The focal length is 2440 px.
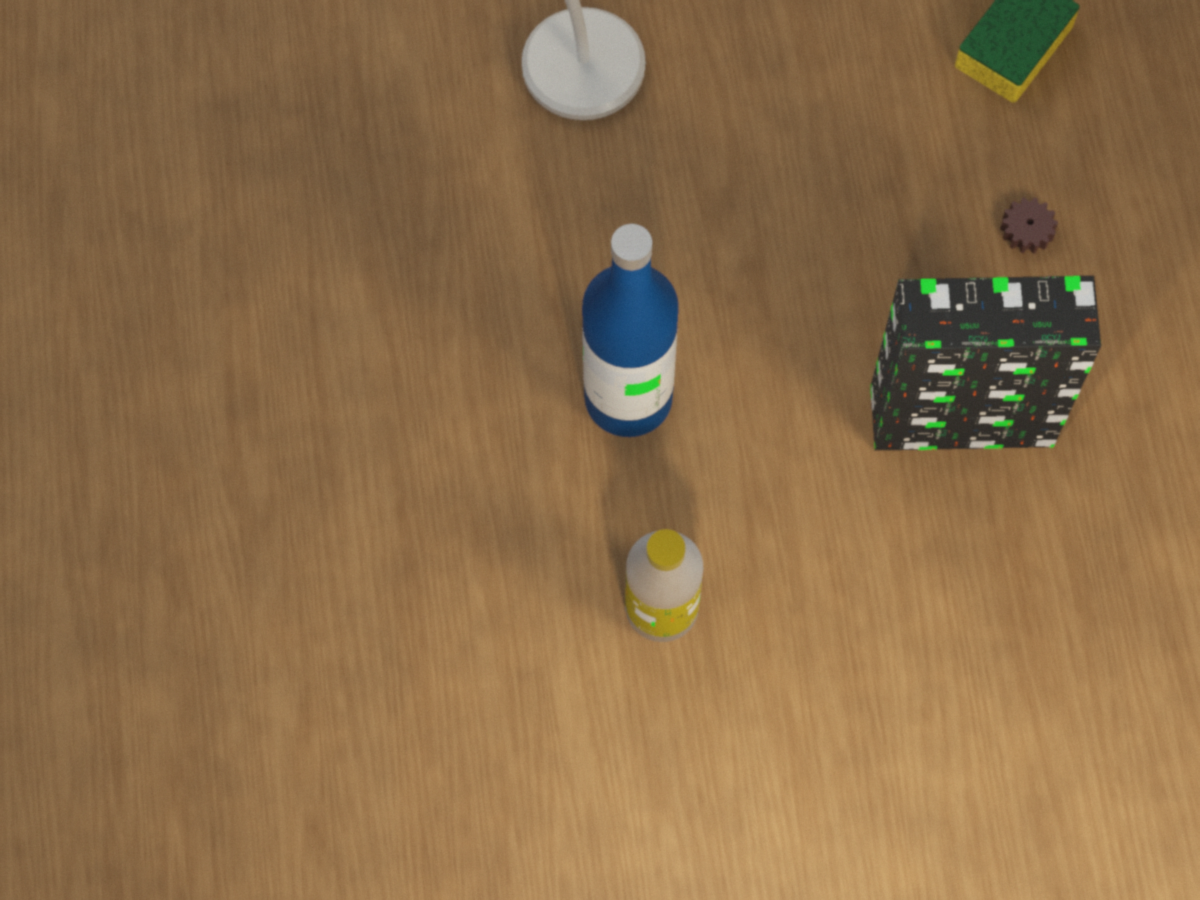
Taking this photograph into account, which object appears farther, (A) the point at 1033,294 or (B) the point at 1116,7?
(B) the point at 1116,7

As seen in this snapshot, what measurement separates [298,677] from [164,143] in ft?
1.684

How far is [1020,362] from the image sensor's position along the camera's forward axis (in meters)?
1.897

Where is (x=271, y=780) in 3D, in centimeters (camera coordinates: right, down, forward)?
(-26.5, 26.7, 197.1)

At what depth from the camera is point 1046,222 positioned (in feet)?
6.994

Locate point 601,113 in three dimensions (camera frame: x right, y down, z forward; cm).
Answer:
(0.1, -30.0, 217.5)

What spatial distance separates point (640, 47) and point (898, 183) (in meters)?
0.263

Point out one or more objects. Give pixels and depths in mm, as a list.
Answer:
- gear [1028,225]: 2131 mm
- bottle [663,585]: 1900 mm

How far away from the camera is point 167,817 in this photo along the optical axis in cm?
196.1

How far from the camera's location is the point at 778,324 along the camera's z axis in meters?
2.114

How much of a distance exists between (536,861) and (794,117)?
70.7 centimetres

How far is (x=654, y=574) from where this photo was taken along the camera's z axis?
1.896 metres

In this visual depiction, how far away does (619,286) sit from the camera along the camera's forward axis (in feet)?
6.077

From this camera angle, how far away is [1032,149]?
2.174 meters

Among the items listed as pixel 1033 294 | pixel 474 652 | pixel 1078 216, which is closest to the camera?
pixel 1033 294

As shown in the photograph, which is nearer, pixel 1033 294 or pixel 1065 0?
pixel 1033 294

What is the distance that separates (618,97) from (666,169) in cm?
7.8

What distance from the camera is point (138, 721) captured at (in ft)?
6.526
